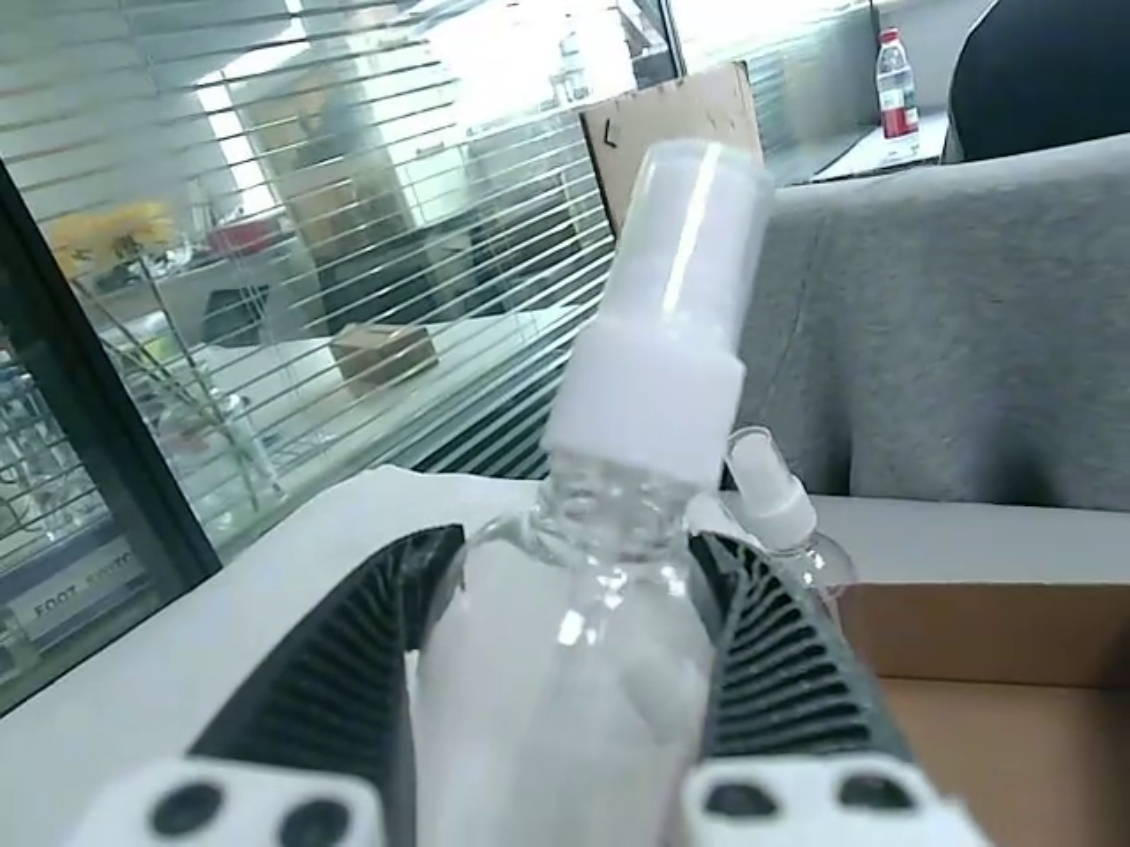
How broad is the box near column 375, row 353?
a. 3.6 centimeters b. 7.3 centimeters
b
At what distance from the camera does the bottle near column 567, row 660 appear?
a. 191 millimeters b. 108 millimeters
b
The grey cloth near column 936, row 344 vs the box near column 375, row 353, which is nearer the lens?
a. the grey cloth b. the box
a
